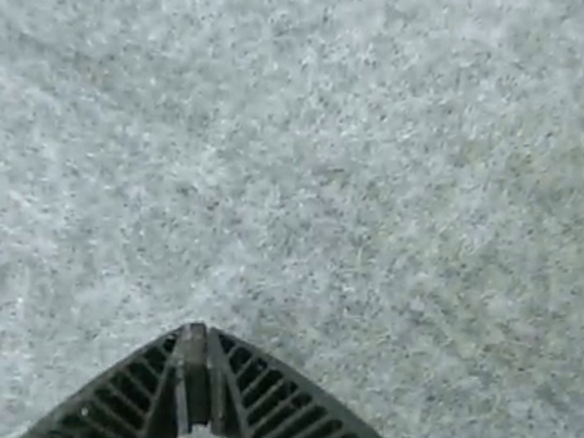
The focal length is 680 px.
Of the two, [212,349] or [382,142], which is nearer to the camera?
[212,349]

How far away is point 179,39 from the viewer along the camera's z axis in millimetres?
144

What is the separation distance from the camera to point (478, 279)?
155mm

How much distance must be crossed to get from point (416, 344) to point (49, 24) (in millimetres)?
104

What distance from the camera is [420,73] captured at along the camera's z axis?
15.3cm

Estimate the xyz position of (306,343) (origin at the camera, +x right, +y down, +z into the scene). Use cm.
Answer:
(0.3, 2.7, 14.8)

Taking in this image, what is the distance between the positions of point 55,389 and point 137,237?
36 millimetres

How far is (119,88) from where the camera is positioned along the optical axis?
0.464 feet

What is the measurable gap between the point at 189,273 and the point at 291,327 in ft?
0.082

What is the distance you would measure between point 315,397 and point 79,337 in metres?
0.061

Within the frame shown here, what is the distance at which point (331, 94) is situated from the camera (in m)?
0.149

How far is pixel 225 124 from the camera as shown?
145mm

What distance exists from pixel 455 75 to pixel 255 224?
2.17 inches

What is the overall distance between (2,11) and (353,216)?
0.086 metres

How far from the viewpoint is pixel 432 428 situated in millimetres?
153

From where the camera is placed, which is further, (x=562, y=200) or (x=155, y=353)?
(x=562, y=200)

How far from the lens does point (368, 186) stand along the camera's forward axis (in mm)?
151

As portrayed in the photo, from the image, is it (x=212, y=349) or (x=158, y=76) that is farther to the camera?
(x=158, y=76)

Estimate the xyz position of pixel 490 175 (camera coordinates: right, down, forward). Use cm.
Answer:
(4.4, -1.0, 15.5)

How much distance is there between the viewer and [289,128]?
14.8 cm

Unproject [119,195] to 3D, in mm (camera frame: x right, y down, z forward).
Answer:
(-36, -5, 142)
